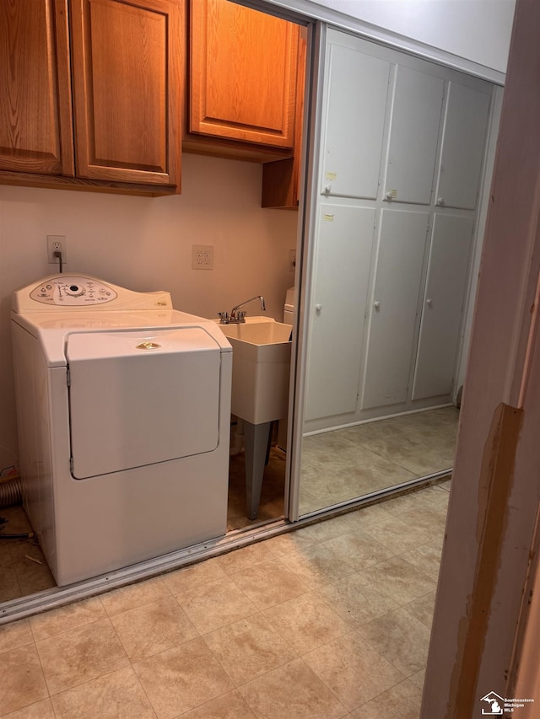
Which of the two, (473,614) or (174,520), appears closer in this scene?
(473,614)

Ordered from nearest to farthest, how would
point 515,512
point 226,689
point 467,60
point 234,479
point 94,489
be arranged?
point 515,512, point 226,689, point 94,489, point 467,60, point 234,479

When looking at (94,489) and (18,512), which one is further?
(18,512)

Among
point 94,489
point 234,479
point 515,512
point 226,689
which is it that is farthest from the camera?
point 234,479

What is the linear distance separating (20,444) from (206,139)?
1594 mm

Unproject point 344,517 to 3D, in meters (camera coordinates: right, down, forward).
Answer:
(0.35, 0.74, 2.34)

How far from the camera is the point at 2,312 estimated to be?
2188 millimetres

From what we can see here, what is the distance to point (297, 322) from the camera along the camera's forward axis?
6.76ft

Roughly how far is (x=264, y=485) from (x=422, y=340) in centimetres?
111

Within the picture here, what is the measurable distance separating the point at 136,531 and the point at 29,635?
448mm

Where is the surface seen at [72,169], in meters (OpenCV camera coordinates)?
(-0.75, -0.72, 1.91)

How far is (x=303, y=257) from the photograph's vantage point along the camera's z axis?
6.59 feet

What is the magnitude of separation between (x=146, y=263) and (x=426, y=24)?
1.59 m

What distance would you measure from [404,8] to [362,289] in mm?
1097

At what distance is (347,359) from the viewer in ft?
7.71

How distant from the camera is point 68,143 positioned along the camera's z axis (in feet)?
6.18

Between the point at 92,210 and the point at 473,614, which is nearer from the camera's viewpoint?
the point at 473,614

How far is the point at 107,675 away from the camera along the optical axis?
1.45 m

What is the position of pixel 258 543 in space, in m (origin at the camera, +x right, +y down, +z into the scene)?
(-0.05, 0.77, 2.12)

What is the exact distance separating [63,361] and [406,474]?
184 cm

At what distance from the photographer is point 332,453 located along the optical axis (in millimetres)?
2410

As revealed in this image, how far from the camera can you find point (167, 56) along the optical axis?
6.53 ft

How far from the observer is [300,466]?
222 centimetres
